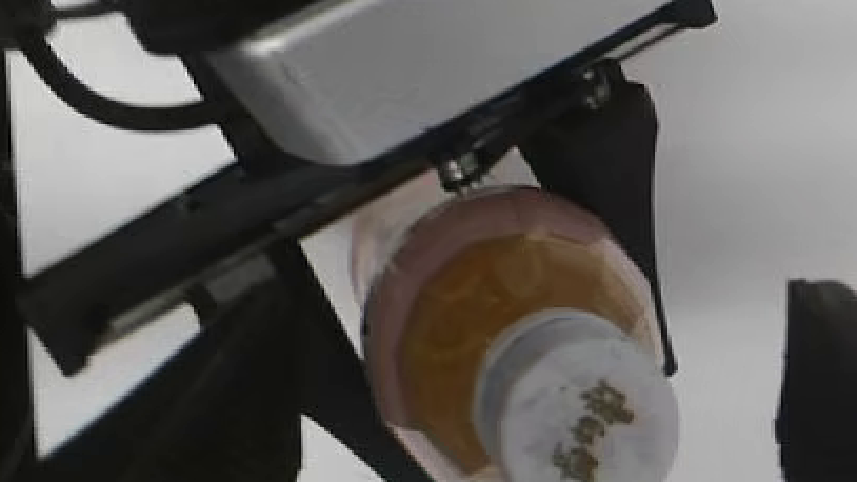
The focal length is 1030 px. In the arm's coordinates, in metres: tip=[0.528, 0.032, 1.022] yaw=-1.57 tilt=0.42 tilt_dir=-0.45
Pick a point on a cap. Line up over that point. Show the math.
Cap: pixel (575, 443)
Going straight down, the gripper lands at: (458, 253)
Error right in the image ≈ 0.012 m
Error up in the image ≈ -0.022 m
Image right, in the arm's axes = (cos(yaw), sin(yaw)) = (cos(-1.57), sin(-1.57)) = (0.001, -1.000)
Image up, in the arm's axes = (-sin(yaw), cos(yaw)) = (1.000, 0.001)
Move = error right × image right + error up × image up = 0.012 × (0.001, -1.000) + (-0.022) × (1.000, 0.001) = (-0.022, -0.012) m
Target = tip + move = (0.528, 0.032) + (-0.022, -0.012) = (0.506, 0.020) m
Length of the move = √((-0.022)² + (-0.012)²) = 0.025 m
Lined up before the move (within 0.02 m)? 0.025 ≥ 0.02, so no
